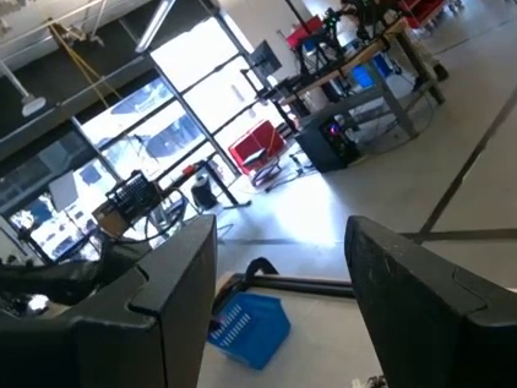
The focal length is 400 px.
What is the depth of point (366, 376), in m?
0.48
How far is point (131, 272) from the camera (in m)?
0.07
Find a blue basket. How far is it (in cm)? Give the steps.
Pixel: (265, 329)
Endpoints: (230, 356), (272, 297)
Apparent size = sqrt((272 - 230)^2 + (356 - 297)^2) = 72 px
Real size ≈ 11.6 cm
Distance from the camera = focal length * real size / apparent size = 400 * 11.6 / 72 = 64.4 cm
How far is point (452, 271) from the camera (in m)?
0.07
